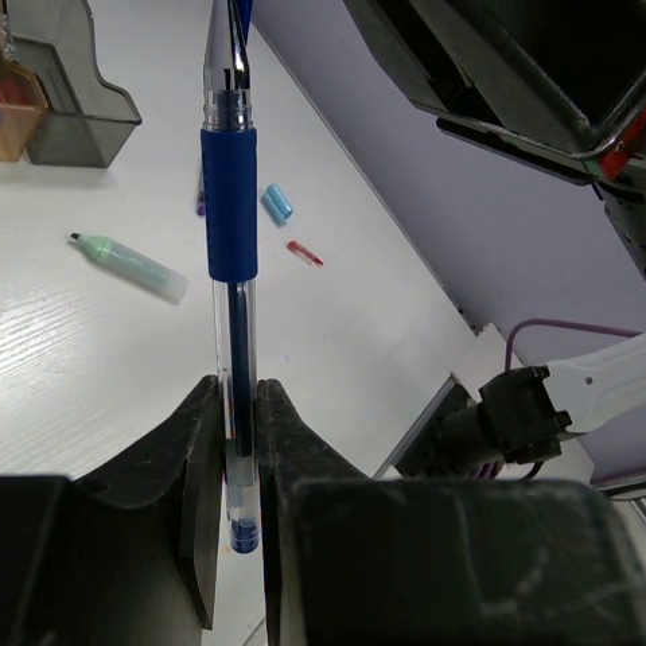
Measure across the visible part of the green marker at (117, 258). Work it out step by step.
Real size: about 10.3 cm
Opposite edges: (71, 235), (184, 292)
Size in the image = sqrt((184 - 71)^2 + (292 - 235)^2) = 127 px
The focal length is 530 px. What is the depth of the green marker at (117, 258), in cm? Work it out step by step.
Distance from the camera = focal length * real size / size in the image = 530 * 10.3 / 127 = 43.0 cm
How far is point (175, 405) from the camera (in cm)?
41.0
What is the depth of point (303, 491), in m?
0.034
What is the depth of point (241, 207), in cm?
9.9
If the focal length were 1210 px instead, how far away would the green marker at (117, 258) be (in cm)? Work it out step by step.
Distance from the camera = focal length * real size / size in the image = 1210 * 10.3 / 127 = 98.1 cm
